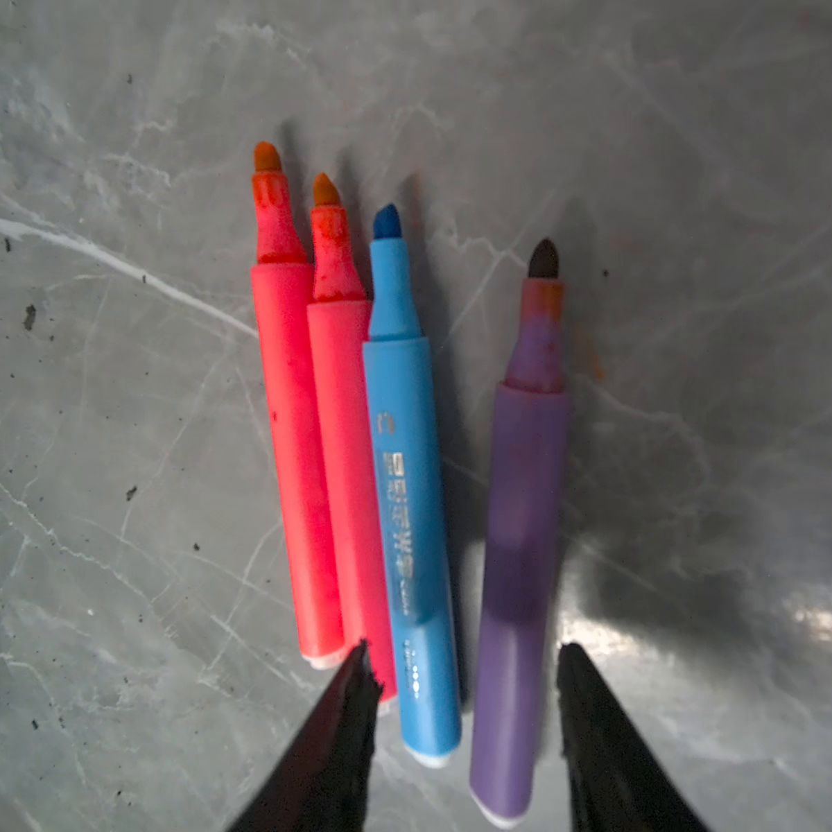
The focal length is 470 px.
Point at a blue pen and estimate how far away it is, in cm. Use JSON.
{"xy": [397, 353], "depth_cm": 9.8}
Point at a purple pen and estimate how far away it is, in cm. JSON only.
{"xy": [531, 414], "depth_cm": 9.1}
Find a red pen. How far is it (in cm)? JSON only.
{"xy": [281, 272], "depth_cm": 10.7}
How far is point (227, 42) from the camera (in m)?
0.12
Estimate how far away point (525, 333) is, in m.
0.09
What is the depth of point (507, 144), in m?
0.10
